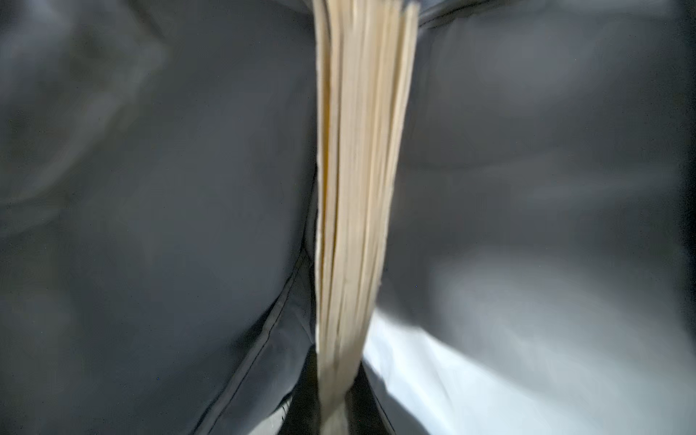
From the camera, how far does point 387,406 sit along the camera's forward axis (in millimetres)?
216

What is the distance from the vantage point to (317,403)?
69 mm
